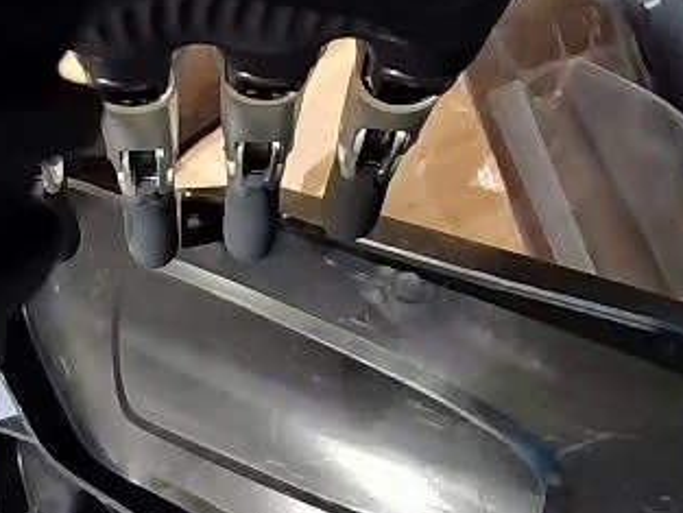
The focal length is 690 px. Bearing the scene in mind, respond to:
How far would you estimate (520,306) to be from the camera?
0.585ft

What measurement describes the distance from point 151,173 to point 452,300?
0.268 ft

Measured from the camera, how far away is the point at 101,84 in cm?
12.1

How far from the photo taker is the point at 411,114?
0.14 m

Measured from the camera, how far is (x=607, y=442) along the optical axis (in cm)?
17.7

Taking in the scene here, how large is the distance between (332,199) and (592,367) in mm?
73

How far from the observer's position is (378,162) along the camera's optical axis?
0.15 m

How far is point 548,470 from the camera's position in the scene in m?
0.19

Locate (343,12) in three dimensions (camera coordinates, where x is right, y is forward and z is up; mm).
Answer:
(0, 82, 26)

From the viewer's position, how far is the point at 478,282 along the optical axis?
6.55 inches

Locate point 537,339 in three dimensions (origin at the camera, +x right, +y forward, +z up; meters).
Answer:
(0.046, 0.174, -0.021)

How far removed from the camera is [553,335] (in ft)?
0.56

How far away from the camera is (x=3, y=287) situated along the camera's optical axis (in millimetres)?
57

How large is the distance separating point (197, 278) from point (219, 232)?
0.05 meters

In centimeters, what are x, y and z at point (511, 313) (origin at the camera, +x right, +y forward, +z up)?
(4.1, 17.8, -1.5)

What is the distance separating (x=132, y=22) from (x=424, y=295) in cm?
12.2
